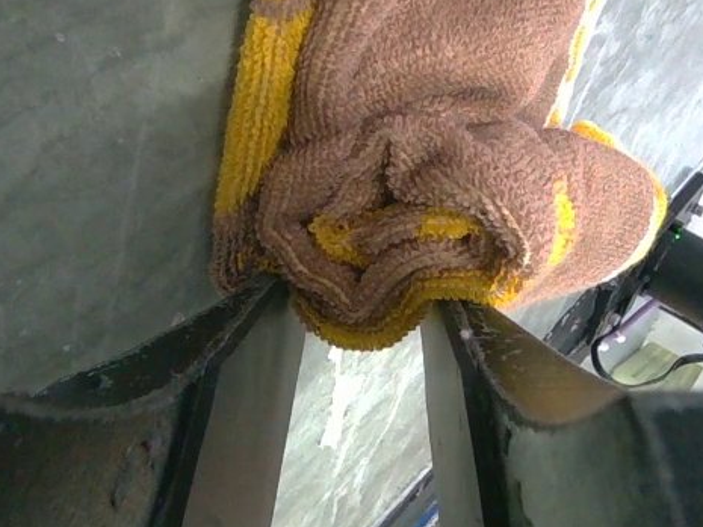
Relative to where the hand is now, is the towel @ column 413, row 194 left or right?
Right, as far as I can tell.

